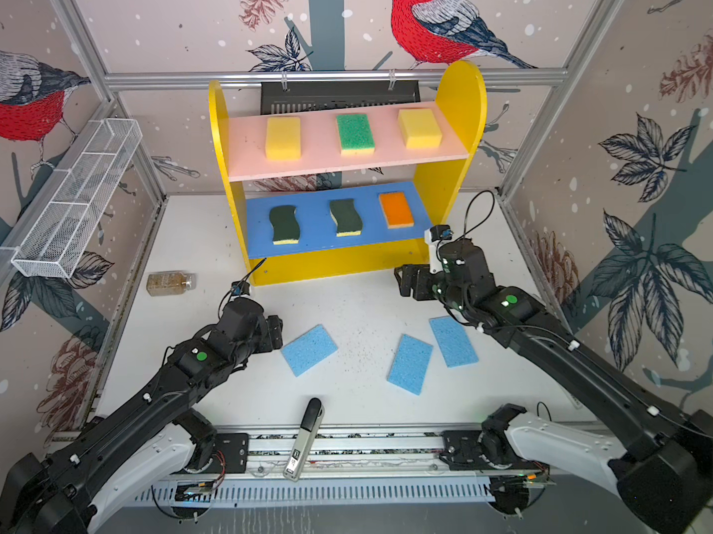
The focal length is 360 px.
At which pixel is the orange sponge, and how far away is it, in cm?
(397, 214), 96.7 cm
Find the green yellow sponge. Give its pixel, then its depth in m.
(356, 139), 0.739 m
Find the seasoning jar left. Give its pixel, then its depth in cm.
(165, 283), 96.1 cm
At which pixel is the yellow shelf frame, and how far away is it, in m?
(468, 105), 0.685 m
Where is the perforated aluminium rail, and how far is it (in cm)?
(441, 491), 70.5 cm
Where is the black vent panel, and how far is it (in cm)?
(277, 98), 95.6 cm
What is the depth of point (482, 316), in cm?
55.0
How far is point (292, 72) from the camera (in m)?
0.96
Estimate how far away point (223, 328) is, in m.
0.61
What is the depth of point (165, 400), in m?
0.51
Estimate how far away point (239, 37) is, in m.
0.89
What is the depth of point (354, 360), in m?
0.88
